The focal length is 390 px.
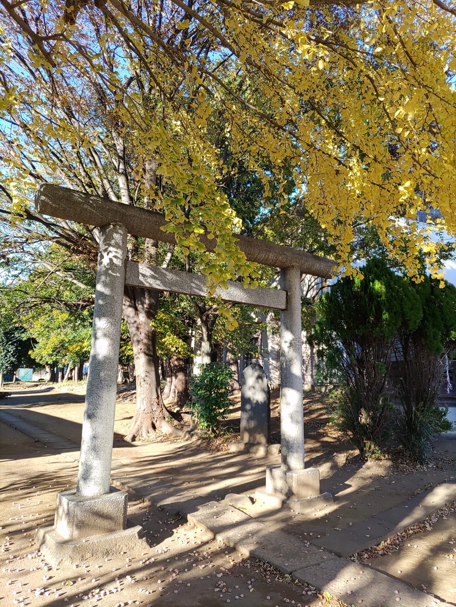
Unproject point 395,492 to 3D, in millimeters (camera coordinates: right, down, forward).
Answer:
(2712, 3070, 6344)

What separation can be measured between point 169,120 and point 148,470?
7092mm

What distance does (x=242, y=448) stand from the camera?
934 cm

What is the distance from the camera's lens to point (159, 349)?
42.4 ft

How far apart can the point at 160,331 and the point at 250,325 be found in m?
2.97

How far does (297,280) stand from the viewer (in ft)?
20.3

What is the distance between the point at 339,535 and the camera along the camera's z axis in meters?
4.59

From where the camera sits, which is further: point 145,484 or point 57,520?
point 145,484

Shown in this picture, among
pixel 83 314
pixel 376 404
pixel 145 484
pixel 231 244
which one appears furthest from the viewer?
pixel 83 314

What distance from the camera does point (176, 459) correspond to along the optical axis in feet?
28.6

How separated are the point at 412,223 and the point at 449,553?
12.4ft

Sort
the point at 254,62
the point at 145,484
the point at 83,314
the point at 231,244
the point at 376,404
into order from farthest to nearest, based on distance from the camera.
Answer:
the point at 83,314
the point at 376,404
the point at 145,484
the point at 254,62
the point at 231,244

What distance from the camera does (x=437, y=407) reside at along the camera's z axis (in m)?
8.62

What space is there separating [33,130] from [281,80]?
164 inches

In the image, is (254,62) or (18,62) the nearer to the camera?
(254,62)

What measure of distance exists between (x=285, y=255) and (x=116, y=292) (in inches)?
104

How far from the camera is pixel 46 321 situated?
781 inches

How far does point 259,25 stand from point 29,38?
573 cm

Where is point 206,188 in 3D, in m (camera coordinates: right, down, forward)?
(-0.16, -0.87, 2.95)

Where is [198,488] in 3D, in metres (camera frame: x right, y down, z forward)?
(-0.48, 3.08, 6.49)

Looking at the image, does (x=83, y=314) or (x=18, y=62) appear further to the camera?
(x=83, y=314)

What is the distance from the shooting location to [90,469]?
13.5 feet

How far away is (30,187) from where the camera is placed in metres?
6.93
